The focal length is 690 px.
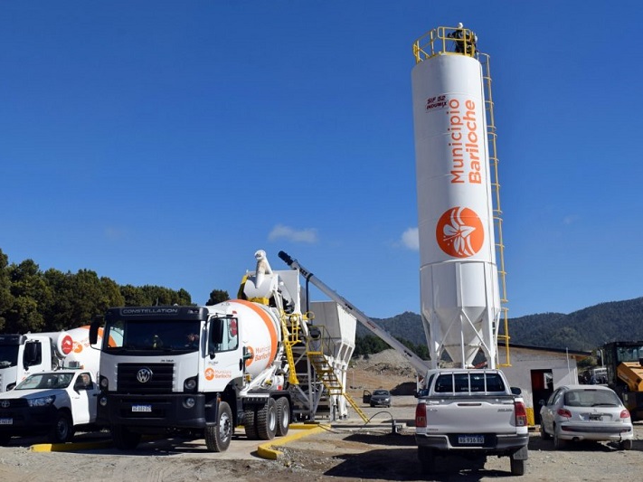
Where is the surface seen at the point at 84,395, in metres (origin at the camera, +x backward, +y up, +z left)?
(-18.72, -4.22, 6.46)

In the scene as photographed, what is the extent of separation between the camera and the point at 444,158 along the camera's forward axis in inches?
824

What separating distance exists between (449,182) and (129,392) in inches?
436

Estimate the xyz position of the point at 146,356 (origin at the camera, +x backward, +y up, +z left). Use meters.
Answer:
(-15.06, -2.54, 3.85)

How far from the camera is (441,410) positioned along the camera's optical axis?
39.9ft

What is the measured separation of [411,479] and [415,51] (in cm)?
1498

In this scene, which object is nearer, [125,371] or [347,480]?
[347,480]

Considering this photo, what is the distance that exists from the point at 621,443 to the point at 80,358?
16.7m

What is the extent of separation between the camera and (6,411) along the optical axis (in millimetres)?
17069

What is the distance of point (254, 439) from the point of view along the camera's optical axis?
1866cm

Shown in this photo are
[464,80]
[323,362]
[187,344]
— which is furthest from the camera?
[323,362]

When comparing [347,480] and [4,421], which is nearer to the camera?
[347,480]

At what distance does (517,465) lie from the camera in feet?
40.6

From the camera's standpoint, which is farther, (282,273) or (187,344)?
(282,273)

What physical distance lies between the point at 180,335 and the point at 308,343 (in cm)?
1078

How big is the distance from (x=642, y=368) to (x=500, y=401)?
54.5 feet

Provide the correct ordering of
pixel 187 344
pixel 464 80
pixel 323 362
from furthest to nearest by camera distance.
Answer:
pixel 323 362 → pixel 464 80 → pixel 187 344

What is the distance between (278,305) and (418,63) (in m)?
9.37

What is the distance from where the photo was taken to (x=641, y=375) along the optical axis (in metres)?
25.1

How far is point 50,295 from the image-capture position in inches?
2157

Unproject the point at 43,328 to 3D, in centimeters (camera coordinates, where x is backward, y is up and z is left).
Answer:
(-5518, -706, 2234)

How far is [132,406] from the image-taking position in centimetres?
1501

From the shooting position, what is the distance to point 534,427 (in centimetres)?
2352
